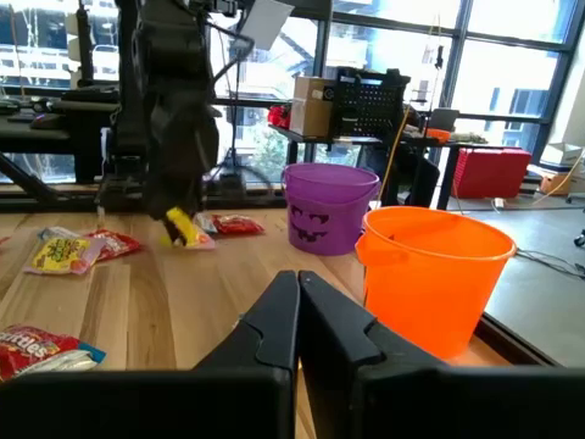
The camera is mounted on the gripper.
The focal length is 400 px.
Of the spot at pixel 424,55 and the yellow packet at 185,229, the one in front from the camera's view is the yellow packet at 185,229.
From where the picture was taken, the spot at pixel 167,312 is about 42.0 cm away.
The Euclidean distance from the spot at pixel 268,224 to the spot at pixel 340,116 measures 177.4 cm.
